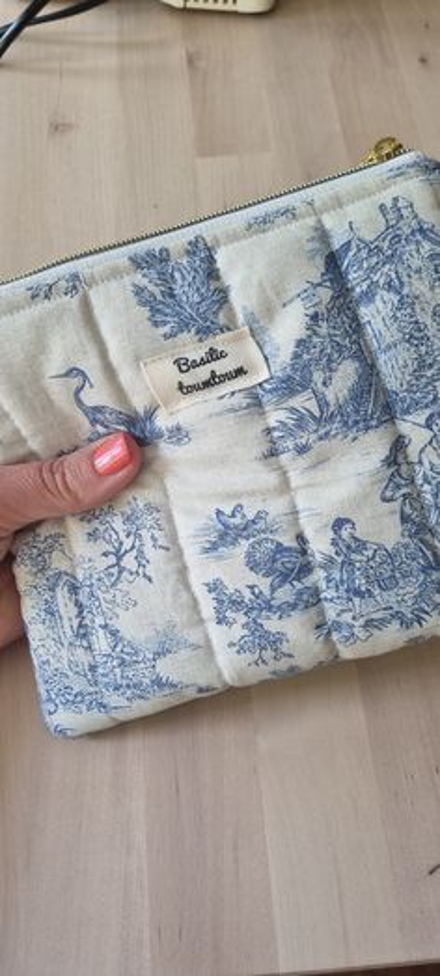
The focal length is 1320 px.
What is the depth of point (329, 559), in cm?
41.7
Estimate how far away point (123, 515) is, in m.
0.422
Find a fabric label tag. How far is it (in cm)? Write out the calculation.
Pixel: (206, 369)
Endpoints: (150, 386), (261, 352)
Size in pixels = √((261 - 150)² + (386 - 352)²) = 116 px
Real size ≈ 3.6 cm
Distance from the camera = focal length × real size / size in pixels = 1320 × 3.6 / 116 = 41.0 cm
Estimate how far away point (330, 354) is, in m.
0.408
